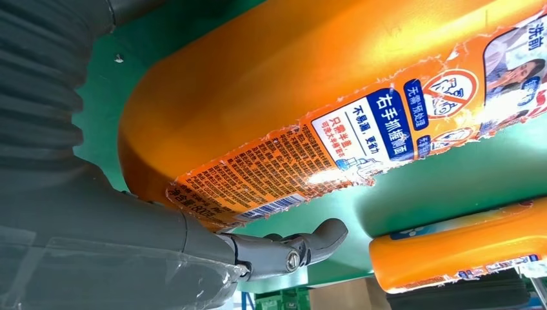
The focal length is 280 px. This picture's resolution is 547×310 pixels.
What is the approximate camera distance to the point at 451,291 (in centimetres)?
59.2

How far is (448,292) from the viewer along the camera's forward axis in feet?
1.947

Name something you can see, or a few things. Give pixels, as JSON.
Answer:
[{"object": "orange bottle", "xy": [290, 84]}]

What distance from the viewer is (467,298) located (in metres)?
0.576
